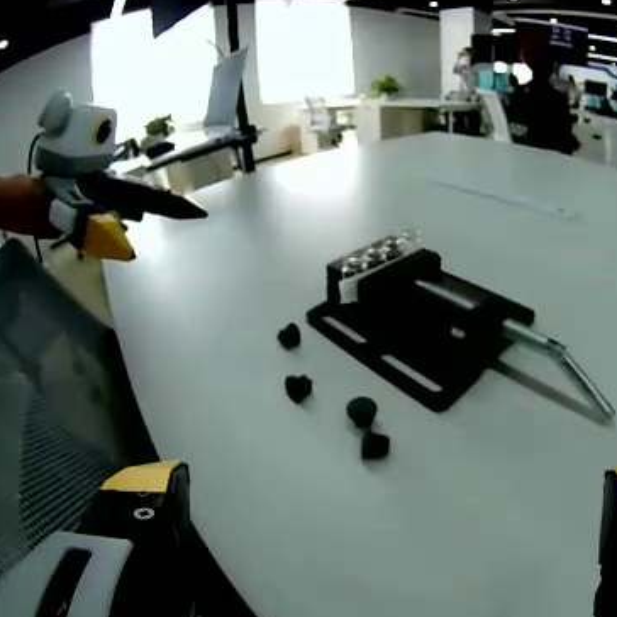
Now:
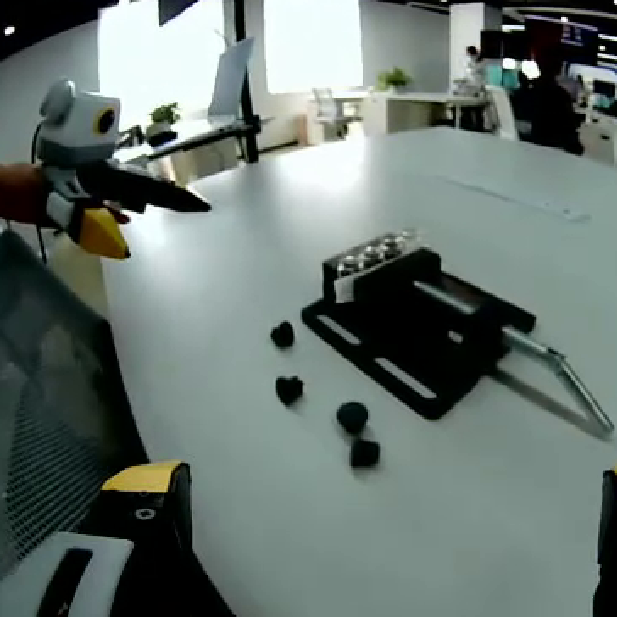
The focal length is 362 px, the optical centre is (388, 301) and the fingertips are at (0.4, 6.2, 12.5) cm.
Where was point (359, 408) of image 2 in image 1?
[368, 403]
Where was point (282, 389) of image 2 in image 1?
[291, 387]
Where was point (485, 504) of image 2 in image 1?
[493, 492]
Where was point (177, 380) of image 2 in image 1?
[184, 382]
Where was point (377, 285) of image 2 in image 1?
[379, 285]
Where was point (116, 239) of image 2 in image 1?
[121, 242]
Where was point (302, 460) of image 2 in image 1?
[311, 456]
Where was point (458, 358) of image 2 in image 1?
[461, 352]
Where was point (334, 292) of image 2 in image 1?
[339, 293]
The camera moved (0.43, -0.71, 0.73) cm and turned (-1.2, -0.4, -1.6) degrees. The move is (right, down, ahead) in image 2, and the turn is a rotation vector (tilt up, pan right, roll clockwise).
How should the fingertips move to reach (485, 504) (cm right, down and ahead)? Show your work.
In image 1: (493, 492)
Lens distortion: too large to triangulate
Estimated depth ≈ 16.9 cm
Right of the camera ≈ 5.3 cm
Down from the camera ≈ 11.0 cm
Offset = (right, down, depth) - fingertips = (5.3, 11.0, 16.9) - (0.4, 6.2, 12.5) = (4.9, 4.8, 4.4) cm
Is that point where the fingertips would close? no
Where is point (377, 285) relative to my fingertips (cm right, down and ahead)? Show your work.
In image 1: (379, 285)
Lens distortion: small
With the camera's turn undone = (379, 285) rotated by (1.2, 0.4, 1.6) degrees = (382, 277)
Disparity in y = 277 - 285 = -8 px, too small to triangulate
Estimated depth ≈ 26.9 cm
Right of the camera = (x - centre x) · depth / focal length = (377 - 388) · 26.9 / 362 = -0.8 cm
Down from the camera = (y - centre y) · depth / focal length = (285 - 301) · 26.9 / 362 = -1.2 cm
Offset = (right, down, depth) - fingertips = (-0.8, -1.2, 26.9) - (0.4, 6.2, 12.5) = (-1.2, -7.4, 14.4) cm
Is that point where the fingertips would close? no
